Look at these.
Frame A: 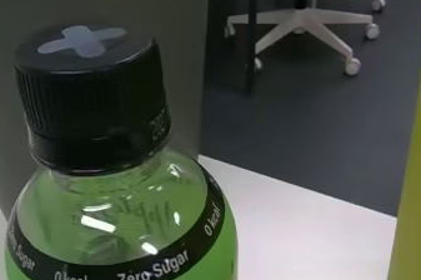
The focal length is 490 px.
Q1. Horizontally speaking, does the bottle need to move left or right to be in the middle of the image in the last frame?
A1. right

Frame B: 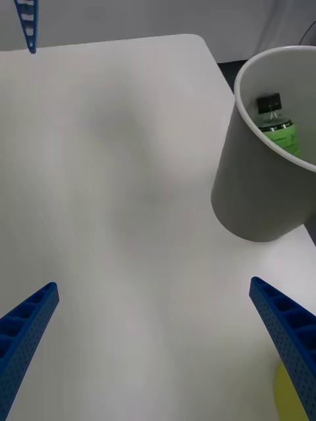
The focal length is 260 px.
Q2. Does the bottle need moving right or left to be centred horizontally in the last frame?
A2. left

